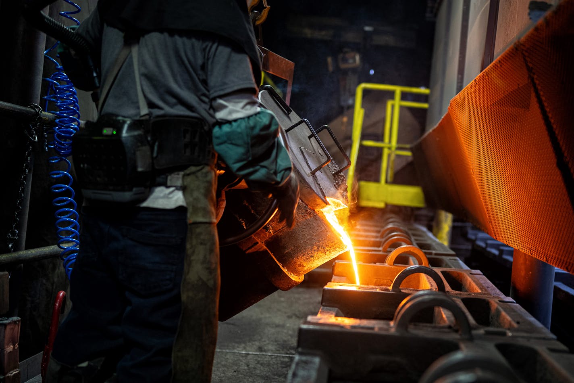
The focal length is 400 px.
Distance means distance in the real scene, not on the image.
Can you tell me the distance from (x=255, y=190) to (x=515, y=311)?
0.97m

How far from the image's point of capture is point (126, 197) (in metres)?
1.24

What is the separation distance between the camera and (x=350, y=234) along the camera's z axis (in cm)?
327

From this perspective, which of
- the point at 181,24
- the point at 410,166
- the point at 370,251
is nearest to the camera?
the point at 181,24

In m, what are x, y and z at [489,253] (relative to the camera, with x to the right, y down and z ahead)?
(1.70, 0.52, 3.35)

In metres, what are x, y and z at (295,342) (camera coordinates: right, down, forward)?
(0.06, 1.11, 2.92)

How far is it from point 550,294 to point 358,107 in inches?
154

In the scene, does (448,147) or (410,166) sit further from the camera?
(410,166)

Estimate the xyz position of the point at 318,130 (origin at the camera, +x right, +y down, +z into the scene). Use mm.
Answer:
(180, -346, 2266)

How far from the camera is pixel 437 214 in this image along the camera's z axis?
16.5 ft

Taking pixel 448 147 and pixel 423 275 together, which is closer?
pixel 423 275

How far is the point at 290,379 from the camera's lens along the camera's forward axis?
94cm

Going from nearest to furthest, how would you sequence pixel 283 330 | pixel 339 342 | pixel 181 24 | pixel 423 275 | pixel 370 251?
pixel 339 342, pixel 181 24, pixel 423 275, pixel 370 251, pixel 283 330

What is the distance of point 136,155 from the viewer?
1229 millimetres

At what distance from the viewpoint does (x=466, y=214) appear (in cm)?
301

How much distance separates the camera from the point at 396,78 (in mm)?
7375

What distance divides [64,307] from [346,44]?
654cm

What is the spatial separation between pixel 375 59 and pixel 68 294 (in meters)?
6.55

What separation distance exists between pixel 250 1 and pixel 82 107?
1518mm

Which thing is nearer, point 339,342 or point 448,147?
point 339,342

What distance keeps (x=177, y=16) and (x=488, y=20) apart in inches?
69.6

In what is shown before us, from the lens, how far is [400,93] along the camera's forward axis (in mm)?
5395

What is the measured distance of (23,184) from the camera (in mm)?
1913
